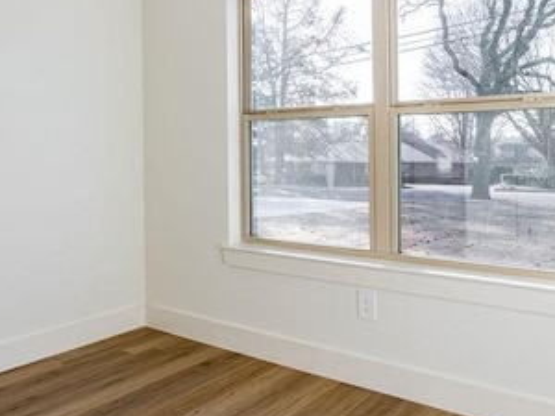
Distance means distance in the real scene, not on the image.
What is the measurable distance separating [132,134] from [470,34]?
2.05 meters

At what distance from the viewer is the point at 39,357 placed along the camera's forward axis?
3150 mm

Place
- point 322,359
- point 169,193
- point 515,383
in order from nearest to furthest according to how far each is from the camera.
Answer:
point 515,383 < point 322,359 < point 169,193

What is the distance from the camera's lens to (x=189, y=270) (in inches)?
139

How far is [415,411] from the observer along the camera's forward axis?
8.68 ft

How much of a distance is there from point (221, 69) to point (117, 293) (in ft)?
4.90

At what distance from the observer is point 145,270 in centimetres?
374

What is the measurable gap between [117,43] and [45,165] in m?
0.88

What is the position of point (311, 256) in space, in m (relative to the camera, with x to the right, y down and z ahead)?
(0.17, 0.24, 3.07)

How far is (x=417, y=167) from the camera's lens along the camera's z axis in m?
2.77

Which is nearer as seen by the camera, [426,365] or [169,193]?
[426,365]

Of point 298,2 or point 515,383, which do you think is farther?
point 298,2

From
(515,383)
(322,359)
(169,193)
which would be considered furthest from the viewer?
(169,193)

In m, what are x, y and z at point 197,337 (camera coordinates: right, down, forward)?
(-0.48, 0.75, 3.51)

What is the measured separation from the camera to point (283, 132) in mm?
3234

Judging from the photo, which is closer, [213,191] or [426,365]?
[426,365]

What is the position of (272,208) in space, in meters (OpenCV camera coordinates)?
(-0.03, -0.01, 3.31)

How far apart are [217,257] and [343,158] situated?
948mm

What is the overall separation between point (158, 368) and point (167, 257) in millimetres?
762

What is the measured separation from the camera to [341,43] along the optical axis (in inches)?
116

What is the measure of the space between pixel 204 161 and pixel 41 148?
2.97 feet

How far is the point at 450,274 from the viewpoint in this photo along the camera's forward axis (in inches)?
103

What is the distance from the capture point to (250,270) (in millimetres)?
3256
